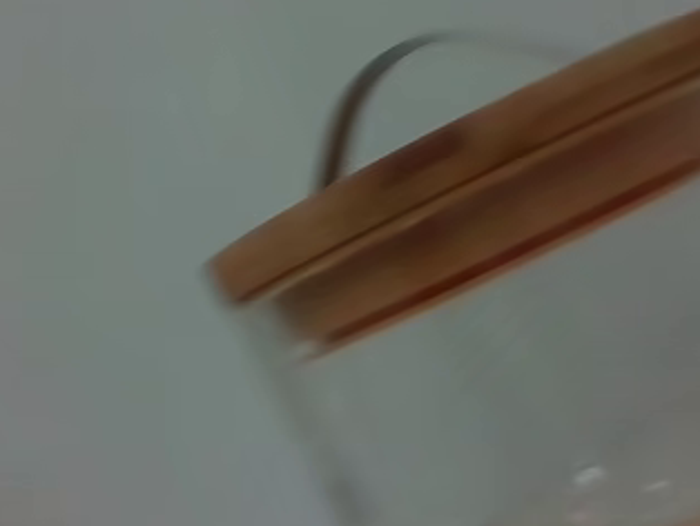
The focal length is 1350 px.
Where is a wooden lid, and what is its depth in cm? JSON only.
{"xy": [591, 141], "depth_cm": 28.6}
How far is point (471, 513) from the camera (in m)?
0.405
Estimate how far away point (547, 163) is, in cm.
28.2
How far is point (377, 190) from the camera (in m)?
0.287
